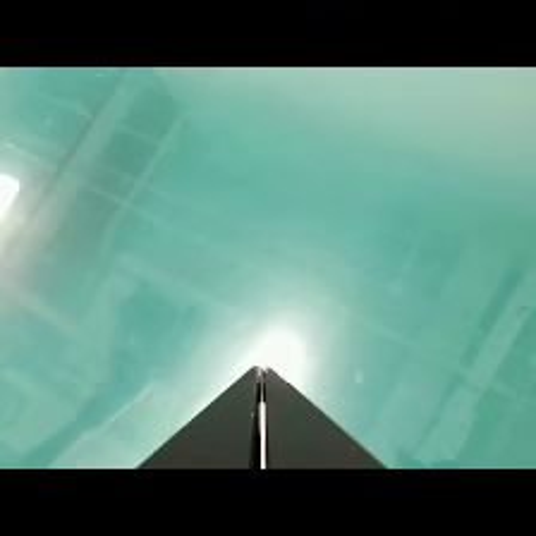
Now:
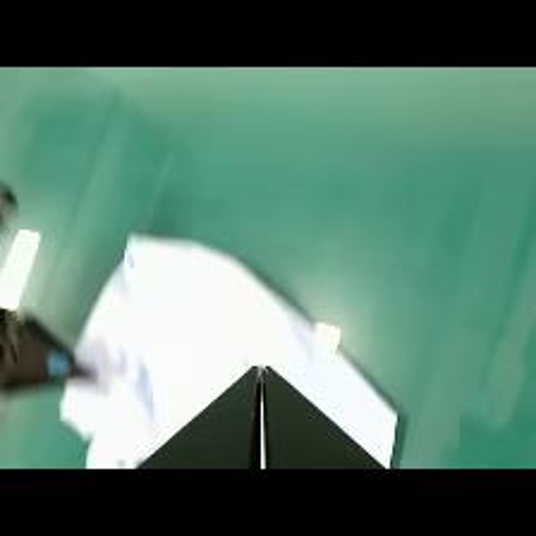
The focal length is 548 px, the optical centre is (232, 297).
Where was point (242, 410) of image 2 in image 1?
on the gripper
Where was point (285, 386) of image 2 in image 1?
on the gripper
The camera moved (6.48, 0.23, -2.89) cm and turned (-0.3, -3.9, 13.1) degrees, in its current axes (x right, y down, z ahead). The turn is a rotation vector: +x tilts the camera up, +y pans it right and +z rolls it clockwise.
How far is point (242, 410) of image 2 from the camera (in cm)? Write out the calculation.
In image 1: it moves with the camera, so can't triangulate
Depth ≈ 13.3 cm
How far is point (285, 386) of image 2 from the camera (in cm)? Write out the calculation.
In image 1: it moves with the camera, so can't triangulate
Depth ≈ 14.9 cm
